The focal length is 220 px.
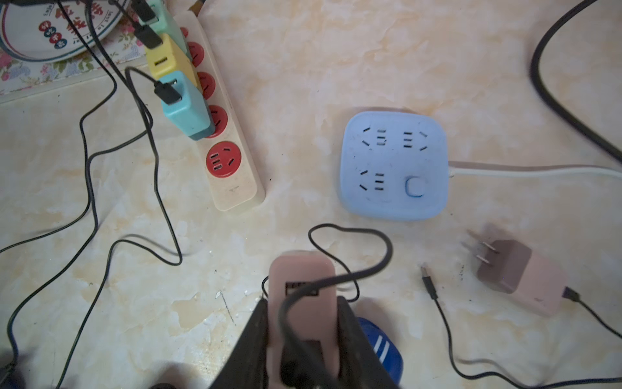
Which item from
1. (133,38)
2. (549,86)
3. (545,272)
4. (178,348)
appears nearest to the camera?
(545,272)

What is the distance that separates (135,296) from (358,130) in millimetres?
282

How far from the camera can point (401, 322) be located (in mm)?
203

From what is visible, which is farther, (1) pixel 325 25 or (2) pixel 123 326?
(1) pixel 325 25

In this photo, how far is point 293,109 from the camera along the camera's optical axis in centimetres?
26.6

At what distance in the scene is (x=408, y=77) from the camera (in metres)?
0.264

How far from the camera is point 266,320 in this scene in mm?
85

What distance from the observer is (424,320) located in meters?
0.202

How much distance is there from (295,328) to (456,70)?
31.6cm

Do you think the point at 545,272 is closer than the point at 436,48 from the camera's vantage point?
Yes

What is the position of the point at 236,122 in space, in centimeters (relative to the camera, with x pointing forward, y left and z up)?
(24.5, 7.5, 6.7)

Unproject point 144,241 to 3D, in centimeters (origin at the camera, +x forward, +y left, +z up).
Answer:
(24.3, 17.6, -5.6)

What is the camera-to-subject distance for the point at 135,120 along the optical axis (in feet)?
0.925

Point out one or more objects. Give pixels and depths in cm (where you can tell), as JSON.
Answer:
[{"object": "thin black cable", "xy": [387, 246]}, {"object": "pink rectangular plastic adapter", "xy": [303, 269], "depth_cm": 8.3}, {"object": "blue striped electric shaver", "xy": [380, 349]}, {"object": "marbled cream table", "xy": [337, 67], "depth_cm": 27.6}, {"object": "pale blue square socket hub", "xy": [392, 165], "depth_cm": 20.9}]

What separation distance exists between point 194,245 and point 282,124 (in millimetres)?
161

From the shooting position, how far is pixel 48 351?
224mm

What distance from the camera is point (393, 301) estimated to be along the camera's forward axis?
0.682ft
